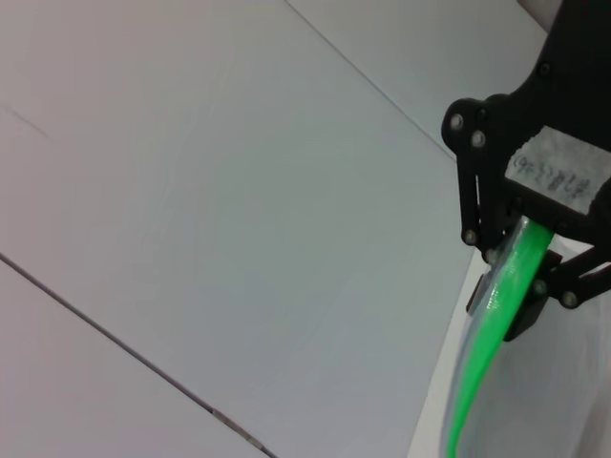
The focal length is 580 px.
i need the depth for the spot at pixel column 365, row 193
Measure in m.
0.506

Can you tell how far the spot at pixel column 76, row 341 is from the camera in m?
0.367

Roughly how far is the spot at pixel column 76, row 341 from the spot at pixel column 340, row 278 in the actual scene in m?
0.208

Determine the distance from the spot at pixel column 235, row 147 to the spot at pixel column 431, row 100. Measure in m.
0.222

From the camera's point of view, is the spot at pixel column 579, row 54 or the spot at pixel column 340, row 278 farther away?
spot at pixel column 340, row 278

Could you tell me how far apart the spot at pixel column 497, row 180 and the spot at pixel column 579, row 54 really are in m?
0.025

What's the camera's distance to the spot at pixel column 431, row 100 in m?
0.567

